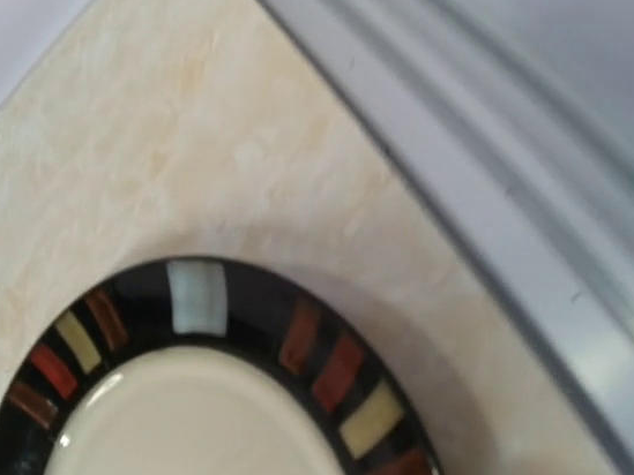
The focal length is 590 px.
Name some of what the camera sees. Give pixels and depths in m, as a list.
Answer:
- dark-rimmed plate [193, 298]: 0.211 m

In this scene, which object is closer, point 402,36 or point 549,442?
point 549,442

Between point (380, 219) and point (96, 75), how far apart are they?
220 millimetres

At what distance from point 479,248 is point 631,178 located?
0.054m

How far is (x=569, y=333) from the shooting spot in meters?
0.167

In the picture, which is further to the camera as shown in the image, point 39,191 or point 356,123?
point 39,191

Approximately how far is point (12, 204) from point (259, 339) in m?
0.229

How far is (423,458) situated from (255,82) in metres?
0.181

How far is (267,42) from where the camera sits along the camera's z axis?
0.267 m

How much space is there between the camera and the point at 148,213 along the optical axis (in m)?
0.271

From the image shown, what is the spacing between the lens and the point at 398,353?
190 millimetres

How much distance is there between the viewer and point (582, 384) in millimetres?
161

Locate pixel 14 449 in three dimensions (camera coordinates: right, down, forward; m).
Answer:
(-0.135, 0.095, 0.236)

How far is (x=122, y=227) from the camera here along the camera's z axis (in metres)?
0.278

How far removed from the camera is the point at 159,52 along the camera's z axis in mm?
308

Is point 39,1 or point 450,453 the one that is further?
point 39,1

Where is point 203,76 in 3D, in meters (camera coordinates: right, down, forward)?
(-0.056, -0.080, 0.283)

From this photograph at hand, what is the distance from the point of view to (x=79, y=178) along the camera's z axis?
1.018ft
